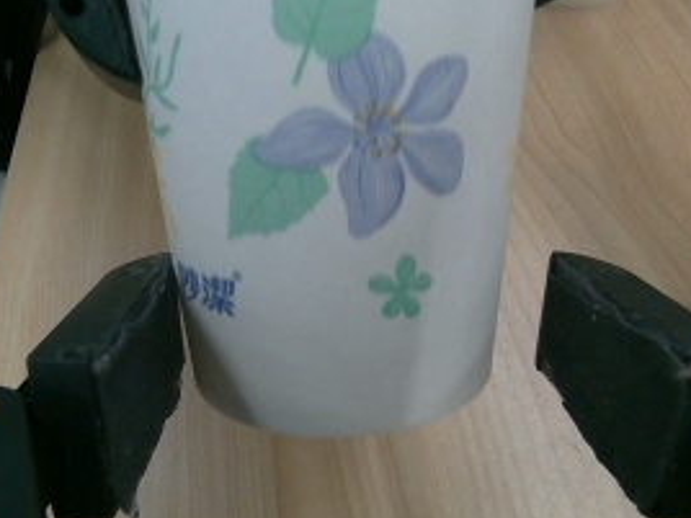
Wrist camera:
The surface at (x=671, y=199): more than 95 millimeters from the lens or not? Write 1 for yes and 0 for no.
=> 1
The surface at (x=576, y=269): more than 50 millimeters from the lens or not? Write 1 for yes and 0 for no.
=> 1
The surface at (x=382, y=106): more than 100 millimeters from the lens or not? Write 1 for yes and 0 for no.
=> 0
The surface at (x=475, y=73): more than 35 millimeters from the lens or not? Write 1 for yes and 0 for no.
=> 1
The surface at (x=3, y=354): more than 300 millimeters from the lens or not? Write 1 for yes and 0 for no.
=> 0
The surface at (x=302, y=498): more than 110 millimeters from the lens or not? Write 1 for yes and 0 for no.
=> 1
